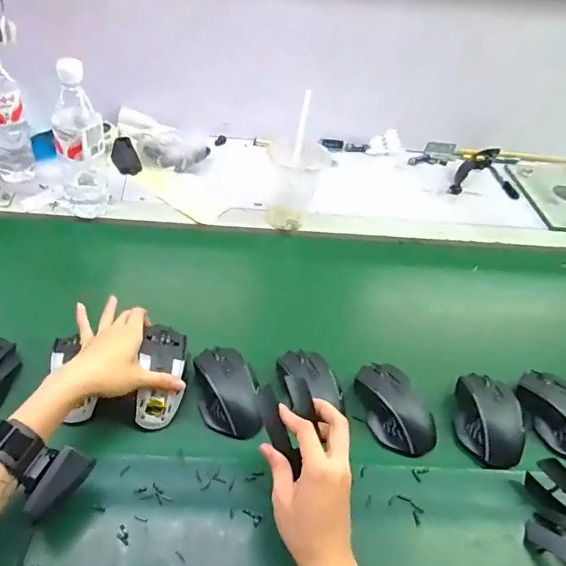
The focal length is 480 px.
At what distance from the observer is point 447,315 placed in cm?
84.9

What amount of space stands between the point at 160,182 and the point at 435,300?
0.517 meters

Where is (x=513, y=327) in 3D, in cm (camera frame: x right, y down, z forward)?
(34.9, 7.4, 81.4)

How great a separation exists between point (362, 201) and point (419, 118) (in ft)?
0.671

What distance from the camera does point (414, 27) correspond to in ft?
2.939

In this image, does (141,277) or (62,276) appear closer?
(62,276)

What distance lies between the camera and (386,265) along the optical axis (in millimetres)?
902

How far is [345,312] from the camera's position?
0.930m

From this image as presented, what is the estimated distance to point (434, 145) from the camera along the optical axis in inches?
41.85

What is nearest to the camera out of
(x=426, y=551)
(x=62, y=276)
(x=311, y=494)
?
(x=311, y=494)

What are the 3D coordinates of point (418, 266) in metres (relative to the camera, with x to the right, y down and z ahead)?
(0.224, -0.024, 0.880)

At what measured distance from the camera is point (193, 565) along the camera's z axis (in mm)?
422

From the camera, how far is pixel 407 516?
50.6cm

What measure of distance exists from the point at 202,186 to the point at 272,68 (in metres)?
0.276

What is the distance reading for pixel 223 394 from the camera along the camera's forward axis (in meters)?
0.533

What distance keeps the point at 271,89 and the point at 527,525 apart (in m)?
0.807

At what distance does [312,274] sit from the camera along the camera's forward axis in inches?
37.08

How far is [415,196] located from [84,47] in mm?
641

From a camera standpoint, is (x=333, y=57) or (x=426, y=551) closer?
(x=426, y=551)

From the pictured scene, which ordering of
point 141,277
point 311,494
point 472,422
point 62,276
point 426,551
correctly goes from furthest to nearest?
point 141,277
point 62,276
point 472,422
point 426,551
point 311,494

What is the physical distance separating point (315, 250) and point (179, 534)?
0.601 metres

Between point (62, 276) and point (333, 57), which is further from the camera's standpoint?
point (333, 57)

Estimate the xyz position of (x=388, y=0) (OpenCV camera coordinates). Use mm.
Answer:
(166, -463, 880)
